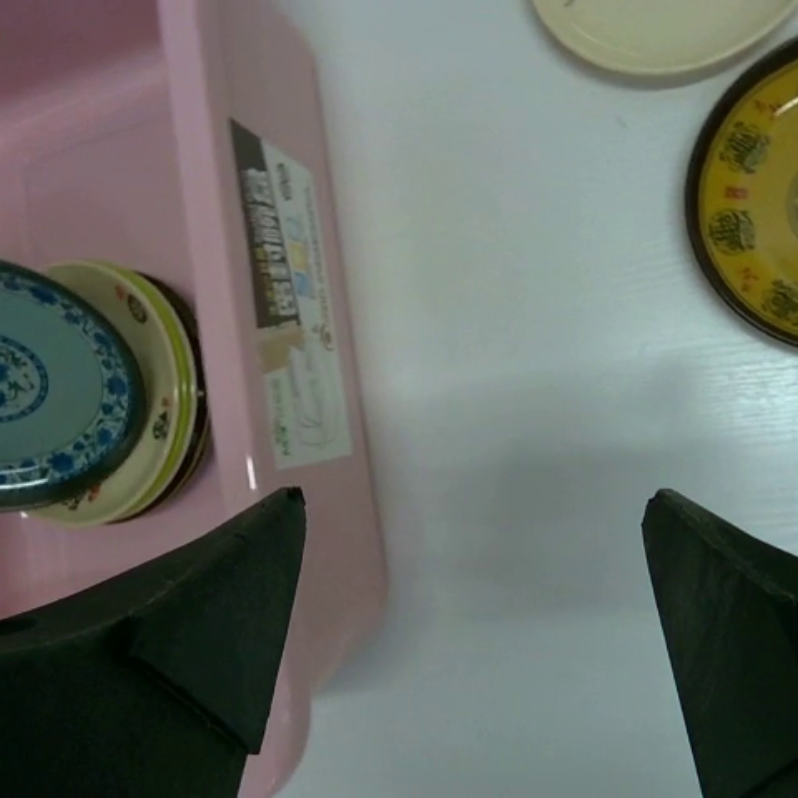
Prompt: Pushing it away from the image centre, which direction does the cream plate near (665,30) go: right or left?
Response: right

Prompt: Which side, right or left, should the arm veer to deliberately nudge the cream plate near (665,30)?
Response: right

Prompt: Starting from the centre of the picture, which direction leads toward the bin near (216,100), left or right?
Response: left

